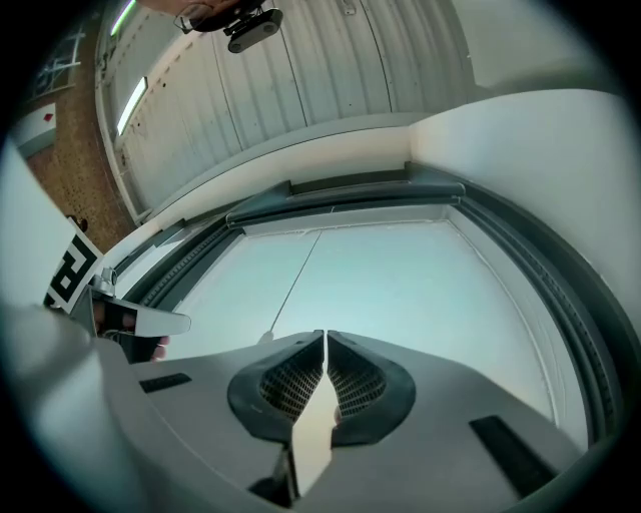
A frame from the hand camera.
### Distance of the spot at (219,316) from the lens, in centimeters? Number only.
27.1

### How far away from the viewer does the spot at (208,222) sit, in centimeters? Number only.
50.7

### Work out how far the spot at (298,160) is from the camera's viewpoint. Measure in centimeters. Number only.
101.5

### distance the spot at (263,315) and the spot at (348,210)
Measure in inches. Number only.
13.1

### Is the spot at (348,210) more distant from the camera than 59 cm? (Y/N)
N

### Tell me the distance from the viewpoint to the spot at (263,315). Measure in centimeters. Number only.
25.9

